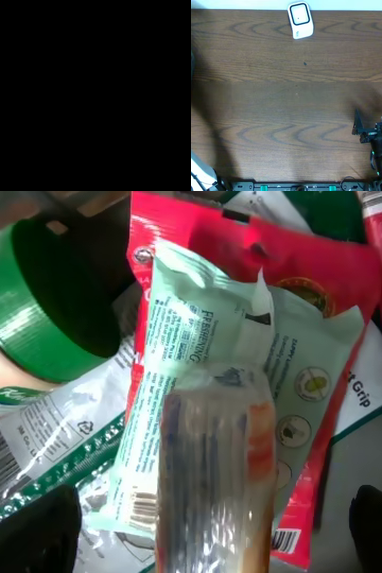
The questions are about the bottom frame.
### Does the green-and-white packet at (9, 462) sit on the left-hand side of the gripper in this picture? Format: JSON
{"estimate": true}

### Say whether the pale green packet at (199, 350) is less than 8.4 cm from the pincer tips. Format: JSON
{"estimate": true}

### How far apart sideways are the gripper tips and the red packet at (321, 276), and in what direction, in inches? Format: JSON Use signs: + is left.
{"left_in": -1.9}

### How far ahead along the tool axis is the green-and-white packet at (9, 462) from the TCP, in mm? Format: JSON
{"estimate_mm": 80}

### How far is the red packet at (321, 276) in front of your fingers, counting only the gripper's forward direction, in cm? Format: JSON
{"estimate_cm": 8.7}

